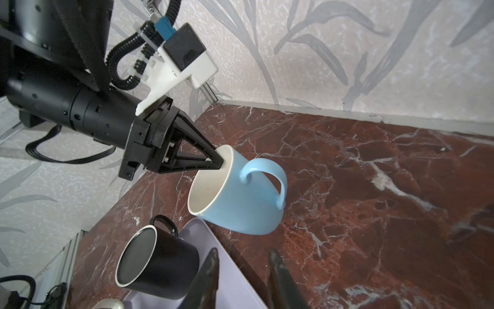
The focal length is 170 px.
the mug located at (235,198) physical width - 8 cm.
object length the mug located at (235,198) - 12 cm.
